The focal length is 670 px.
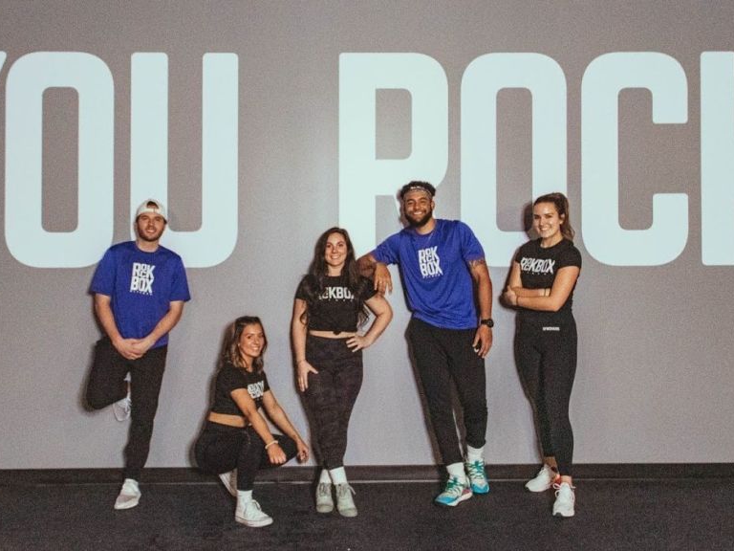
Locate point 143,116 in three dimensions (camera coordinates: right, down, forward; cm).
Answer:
(-125, -89, 368)

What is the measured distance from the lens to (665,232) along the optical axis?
12.5ft

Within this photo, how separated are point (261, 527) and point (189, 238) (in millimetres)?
1592

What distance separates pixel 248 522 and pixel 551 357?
162 cm

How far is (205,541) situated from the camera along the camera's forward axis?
277 cm

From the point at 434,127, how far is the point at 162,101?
153cm

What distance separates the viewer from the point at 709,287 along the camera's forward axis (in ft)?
12.5

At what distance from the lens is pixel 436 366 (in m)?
3.38

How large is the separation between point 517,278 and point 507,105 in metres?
1.01

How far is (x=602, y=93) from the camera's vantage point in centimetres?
381

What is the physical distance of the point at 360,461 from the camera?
3.72m

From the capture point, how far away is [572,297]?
11.2 ft

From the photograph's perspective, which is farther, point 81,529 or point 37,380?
point 37,380

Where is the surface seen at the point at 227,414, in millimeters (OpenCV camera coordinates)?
(-668, 667, 3178)

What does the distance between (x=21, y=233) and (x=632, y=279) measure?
3.41 meters

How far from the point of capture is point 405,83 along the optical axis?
375 cm

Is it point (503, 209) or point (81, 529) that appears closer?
point (81, 529)

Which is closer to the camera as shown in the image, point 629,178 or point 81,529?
point 81,529

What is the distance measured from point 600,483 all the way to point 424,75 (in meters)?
2.45

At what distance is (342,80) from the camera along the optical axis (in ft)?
12.3

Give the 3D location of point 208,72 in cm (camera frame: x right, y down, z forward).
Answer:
(-89, -114, 370)
